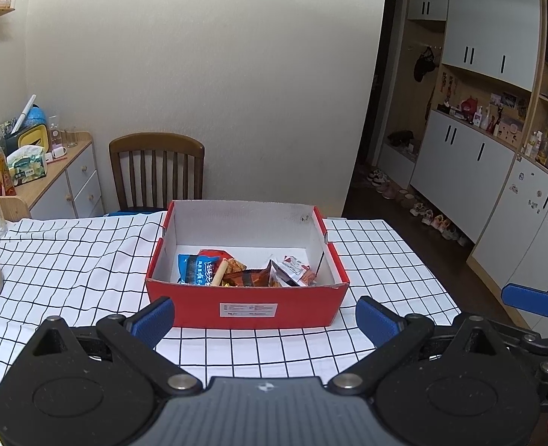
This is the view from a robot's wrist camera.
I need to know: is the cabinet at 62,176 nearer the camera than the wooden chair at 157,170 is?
Yes

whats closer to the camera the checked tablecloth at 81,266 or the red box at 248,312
red box

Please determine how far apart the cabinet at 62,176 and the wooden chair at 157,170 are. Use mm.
476

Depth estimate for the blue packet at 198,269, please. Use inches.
16.7

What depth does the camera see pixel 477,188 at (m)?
1.756

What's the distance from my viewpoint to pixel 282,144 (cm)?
128.2

